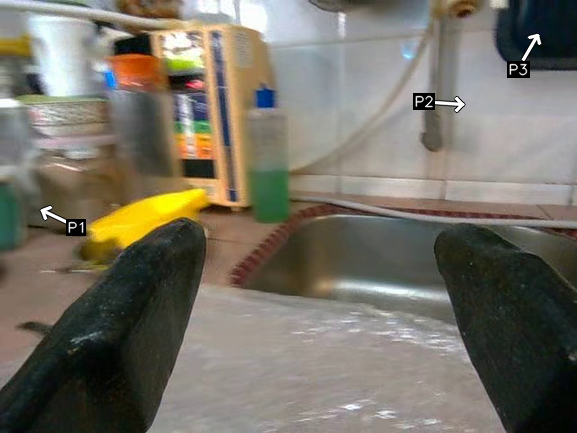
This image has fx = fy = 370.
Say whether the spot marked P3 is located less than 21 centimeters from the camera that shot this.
nope
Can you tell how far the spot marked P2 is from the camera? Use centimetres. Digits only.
58.1
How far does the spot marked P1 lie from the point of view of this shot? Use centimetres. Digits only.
55.4
